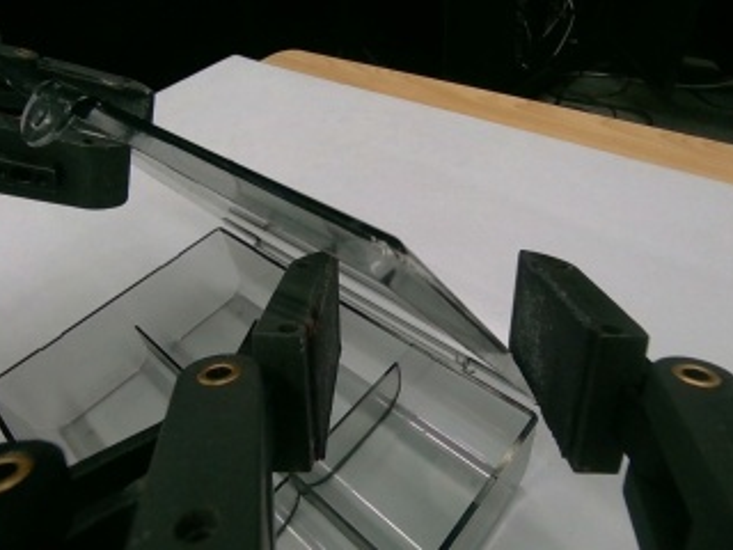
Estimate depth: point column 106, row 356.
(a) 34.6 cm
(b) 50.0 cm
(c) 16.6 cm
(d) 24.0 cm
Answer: d
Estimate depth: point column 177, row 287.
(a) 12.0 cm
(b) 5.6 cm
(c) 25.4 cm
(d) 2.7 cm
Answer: c
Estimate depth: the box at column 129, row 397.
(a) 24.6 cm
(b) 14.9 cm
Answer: a
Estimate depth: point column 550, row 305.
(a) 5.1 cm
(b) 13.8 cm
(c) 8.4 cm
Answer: c
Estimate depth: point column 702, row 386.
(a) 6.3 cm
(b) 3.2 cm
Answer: a
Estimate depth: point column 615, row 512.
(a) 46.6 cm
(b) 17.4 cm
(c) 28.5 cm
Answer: b
